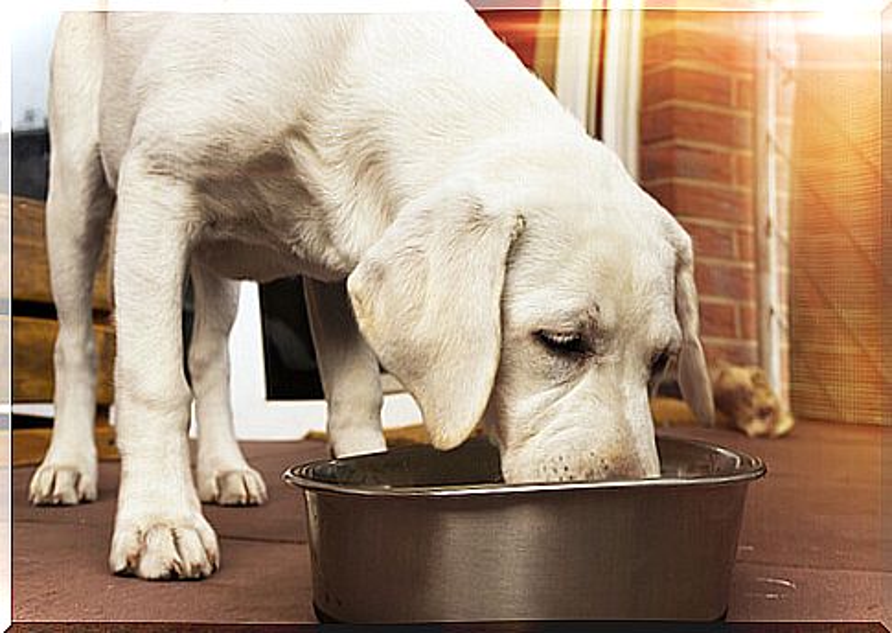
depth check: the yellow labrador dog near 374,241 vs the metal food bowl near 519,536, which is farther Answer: the yellow labrador dog
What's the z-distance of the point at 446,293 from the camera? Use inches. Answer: 50.7 in
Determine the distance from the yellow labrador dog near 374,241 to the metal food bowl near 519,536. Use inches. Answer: 11.4 in
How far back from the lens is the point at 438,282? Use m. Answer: 1.287 m
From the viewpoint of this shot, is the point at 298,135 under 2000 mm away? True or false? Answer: true
